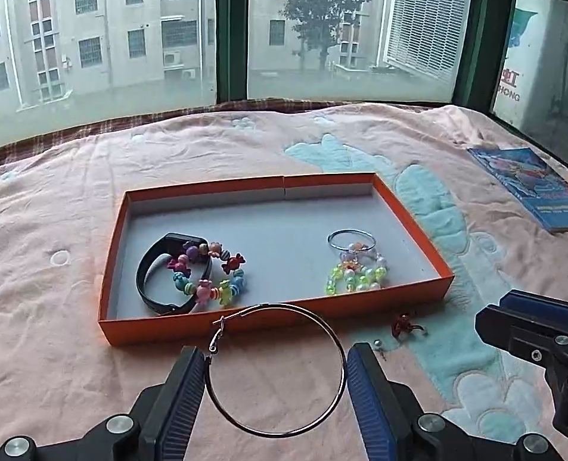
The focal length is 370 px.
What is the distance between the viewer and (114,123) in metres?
0.604

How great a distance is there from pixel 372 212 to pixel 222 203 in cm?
17.6

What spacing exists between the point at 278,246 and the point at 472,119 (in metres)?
0.634

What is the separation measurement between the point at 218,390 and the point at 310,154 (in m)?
0.394

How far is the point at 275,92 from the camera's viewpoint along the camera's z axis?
70.5cm

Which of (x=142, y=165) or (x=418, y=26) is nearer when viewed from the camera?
(x=142, y=165)

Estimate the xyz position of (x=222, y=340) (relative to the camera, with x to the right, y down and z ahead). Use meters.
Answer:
(-0.048, 0.085, 0.273)

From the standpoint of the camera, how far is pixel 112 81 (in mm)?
582

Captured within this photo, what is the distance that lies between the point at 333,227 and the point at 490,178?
0.326 m

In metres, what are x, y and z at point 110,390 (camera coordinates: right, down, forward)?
(-0.127, 0.115, 0.227)

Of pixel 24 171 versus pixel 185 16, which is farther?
pixel 185 16

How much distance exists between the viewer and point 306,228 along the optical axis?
39.3 cm

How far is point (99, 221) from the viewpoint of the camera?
1.283ft

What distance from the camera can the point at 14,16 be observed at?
0.425 metres

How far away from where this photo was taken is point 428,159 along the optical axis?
566 mm

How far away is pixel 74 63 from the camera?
1.746 ft

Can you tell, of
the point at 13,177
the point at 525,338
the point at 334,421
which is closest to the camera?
the point at 525,338

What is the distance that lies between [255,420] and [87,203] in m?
0.345

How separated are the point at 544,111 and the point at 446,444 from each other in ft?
4.128

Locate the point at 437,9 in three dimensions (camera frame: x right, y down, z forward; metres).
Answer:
(0.362, -0.531, 0.702)

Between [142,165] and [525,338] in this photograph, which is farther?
[142,165]

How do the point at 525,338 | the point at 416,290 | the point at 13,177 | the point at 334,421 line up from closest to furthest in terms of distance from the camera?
the point at 525,338 → the point at 334,421 → the point at 416,290 → the point at 13,177

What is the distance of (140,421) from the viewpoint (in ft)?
0.238
